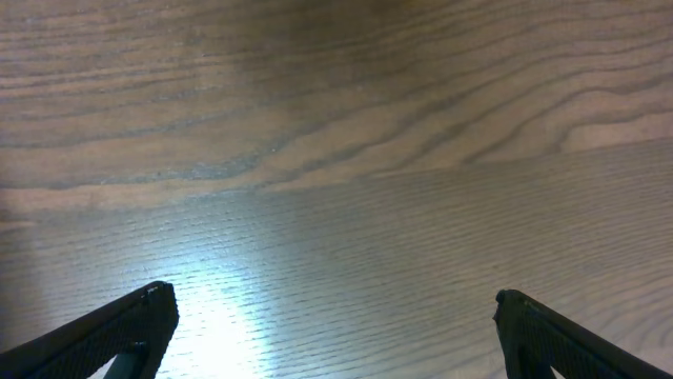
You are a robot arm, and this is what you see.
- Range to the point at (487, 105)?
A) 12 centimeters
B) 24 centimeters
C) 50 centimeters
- B) 24 centimeters
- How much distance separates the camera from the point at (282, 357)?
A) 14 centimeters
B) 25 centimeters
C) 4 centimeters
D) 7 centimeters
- B) 25 centimeters
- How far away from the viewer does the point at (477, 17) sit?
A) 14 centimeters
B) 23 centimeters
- B) 23 centimeters
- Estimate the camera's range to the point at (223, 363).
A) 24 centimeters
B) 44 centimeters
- A) 24 centimeters
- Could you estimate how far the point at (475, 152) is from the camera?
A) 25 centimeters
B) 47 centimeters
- A) 25 centimeters
